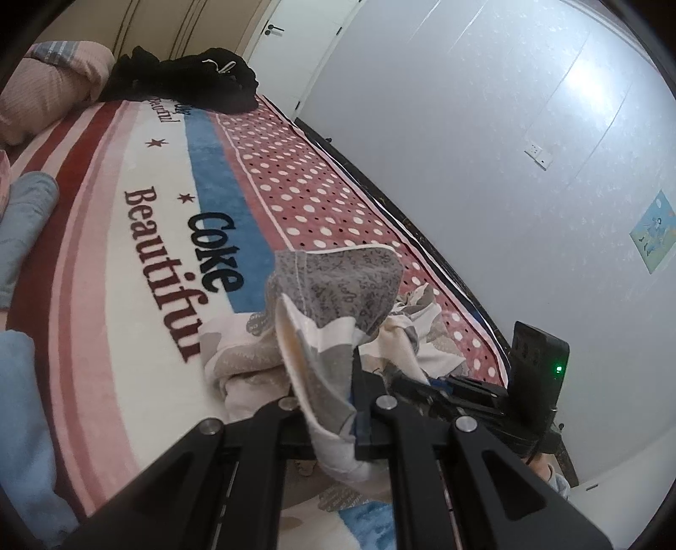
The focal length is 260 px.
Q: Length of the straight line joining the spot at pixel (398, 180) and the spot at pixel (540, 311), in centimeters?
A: about 135.9 centimeters
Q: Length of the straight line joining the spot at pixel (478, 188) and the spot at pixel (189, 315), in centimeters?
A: about 167.7 centimeters
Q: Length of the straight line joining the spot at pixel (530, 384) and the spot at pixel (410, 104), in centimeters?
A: about 201.7 centimeters
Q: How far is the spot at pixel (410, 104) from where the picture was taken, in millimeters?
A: about 1526 millimeters
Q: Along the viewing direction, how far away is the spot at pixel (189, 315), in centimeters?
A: about 22.9 centimeters
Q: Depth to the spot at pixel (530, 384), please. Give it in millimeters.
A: about 156 millimeters
